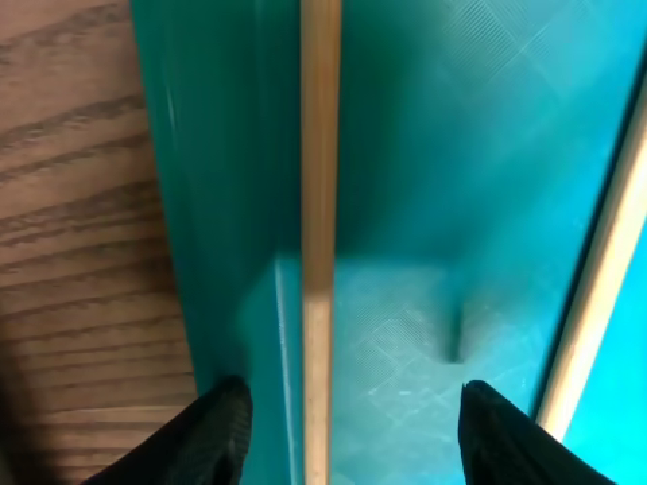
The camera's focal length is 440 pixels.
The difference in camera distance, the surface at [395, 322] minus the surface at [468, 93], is 0.9 inches.
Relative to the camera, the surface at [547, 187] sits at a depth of 3.2 inches.
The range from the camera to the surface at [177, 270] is 3.7 inches.
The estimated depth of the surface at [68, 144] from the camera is 3.6 inches.
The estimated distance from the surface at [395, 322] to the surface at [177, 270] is 1.9 inches.
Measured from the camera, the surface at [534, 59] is 2.9 inches away.
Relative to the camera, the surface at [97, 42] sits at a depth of 3.3 inches.
